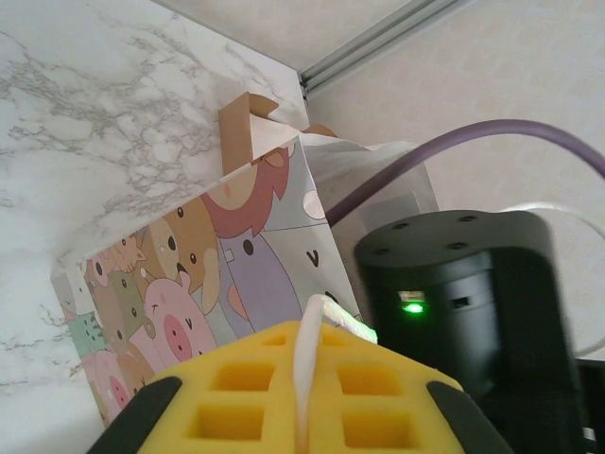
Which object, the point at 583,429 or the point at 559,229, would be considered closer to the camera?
the point at 583,429

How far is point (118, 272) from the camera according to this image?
0.721 feet

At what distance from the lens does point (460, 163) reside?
574mm

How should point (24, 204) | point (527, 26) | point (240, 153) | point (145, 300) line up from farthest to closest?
point (527, 26) → point (240, 153) → point (24, 204) → point (145, 300)

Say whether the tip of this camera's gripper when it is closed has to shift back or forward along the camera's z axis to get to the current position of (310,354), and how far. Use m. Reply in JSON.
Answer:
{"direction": "back", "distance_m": 0.025}

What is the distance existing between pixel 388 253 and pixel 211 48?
1.558 feet

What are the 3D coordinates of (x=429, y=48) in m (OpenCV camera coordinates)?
(0.209, -0.288, 0.599)

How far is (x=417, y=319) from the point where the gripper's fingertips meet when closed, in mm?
44

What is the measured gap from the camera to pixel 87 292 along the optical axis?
254mm

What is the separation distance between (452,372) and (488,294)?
0.092 ft

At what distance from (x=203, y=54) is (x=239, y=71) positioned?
0.064m

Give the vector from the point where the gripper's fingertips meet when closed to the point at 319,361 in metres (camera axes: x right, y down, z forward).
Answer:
(0.003, -0.004, -0.025)

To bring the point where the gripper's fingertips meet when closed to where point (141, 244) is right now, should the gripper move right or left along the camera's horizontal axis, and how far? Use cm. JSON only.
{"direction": "left", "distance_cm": 8.8}

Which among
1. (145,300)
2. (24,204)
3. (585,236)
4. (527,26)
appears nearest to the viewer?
(145,300)

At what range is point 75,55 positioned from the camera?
350 mm

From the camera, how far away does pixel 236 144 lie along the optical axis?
17.56 inches

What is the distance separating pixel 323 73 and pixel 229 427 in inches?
28.24

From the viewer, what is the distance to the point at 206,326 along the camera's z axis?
0.175 metres

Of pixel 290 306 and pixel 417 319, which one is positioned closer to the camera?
pixel 417 319

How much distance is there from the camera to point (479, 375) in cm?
12.1

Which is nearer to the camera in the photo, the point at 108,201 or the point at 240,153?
the point at 108,201

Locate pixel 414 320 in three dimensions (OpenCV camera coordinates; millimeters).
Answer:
(37, 31, 121)

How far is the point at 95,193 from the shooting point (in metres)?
0.330

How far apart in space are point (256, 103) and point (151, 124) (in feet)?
0.457

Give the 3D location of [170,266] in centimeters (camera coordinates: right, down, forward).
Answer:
(-6.6, 2.0, 18.6)

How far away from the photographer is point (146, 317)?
20.8 cm

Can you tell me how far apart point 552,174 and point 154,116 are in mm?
517
